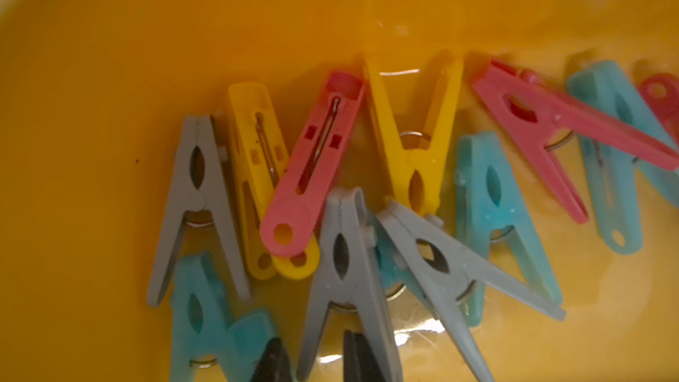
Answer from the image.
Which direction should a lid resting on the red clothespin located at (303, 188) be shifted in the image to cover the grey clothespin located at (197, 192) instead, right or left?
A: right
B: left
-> B: left
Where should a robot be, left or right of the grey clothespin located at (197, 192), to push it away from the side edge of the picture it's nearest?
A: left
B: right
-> A: left
